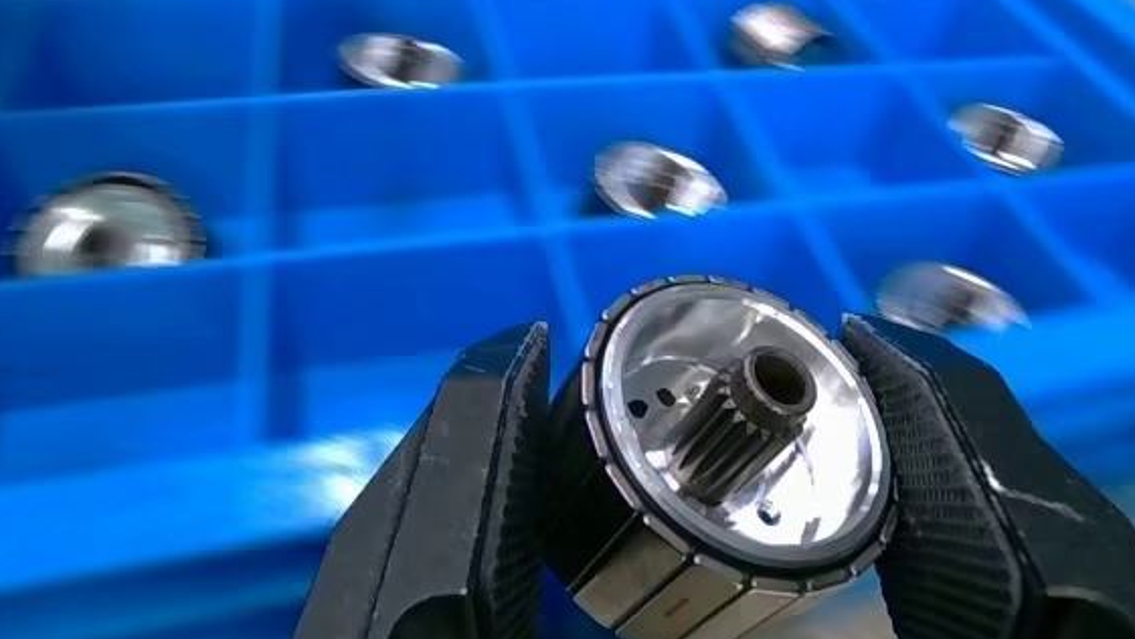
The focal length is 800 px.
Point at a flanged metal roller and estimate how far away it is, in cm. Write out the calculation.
Pixel: (721, 486)
Endpoints: (553, 464), (889, 464)
Size in the image = 889 - 553 = 336 px
Physical size ~ 3.4 cm
Depth = focal length * physical size / size in the image = 800 * 3.4 / 336 = 8.1 cm
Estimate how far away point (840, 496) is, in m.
0.08
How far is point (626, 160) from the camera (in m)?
0.19
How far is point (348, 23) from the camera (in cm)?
21.5
